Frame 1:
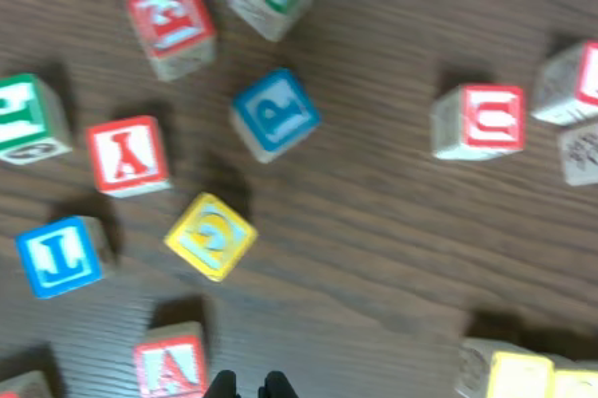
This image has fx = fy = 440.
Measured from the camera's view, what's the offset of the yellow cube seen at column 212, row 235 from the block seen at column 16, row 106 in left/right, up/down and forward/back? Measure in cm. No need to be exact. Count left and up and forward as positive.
-9, -6, 1
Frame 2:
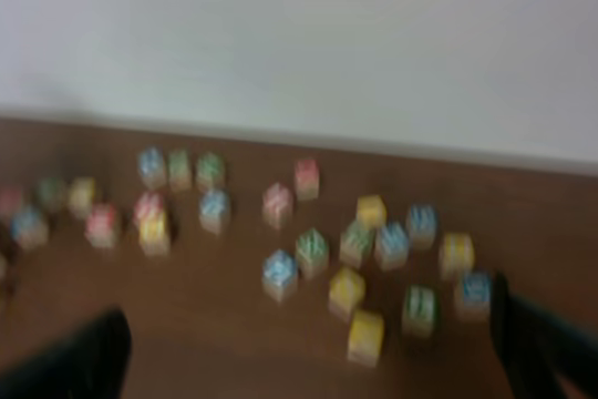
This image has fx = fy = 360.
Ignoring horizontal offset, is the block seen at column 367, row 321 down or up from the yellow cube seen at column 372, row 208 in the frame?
down
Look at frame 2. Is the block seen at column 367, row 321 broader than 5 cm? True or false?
false
